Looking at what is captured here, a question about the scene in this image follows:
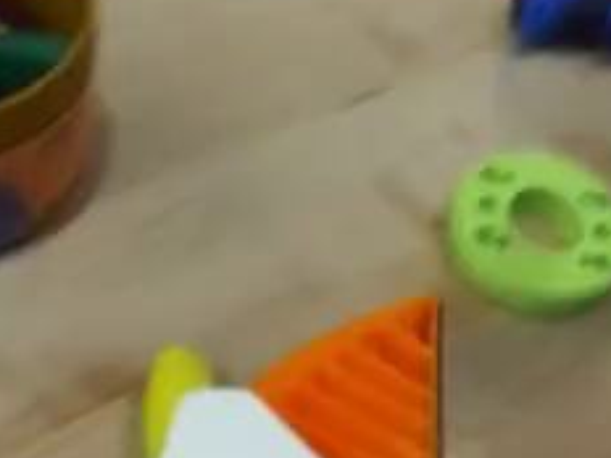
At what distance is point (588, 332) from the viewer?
437 mm

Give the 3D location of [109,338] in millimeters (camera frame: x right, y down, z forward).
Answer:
(-80, 45, 407)

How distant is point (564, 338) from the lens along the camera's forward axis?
0.433 m

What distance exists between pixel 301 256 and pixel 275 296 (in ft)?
0.081

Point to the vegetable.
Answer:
(169,404)

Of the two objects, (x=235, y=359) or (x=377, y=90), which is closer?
(x=235, y=359)

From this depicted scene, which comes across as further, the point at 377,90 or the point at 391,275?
the point at 377,90

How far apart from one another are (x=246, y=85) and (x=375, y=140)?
7.1cm

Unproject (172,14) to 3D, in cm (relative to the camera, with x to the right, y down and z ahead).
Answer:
(-6.8, -11.2, 52.3)

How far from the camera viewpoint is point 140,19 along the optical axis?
1.696 feet

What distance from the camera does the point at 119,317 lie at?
41.3cm

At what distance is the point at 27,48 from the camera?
404 millimetres

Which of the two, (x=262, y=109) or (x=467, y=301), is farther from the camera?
(x=262, y=109)

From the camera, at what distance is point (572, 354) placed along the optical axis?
1.408ft

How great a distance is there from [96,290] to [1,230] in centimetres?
4.4

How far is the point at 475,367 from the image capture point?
418 millimetres

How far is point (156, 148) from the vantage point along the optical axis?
0.468 meters

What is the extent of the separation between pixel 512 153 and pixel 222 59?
0.517ft
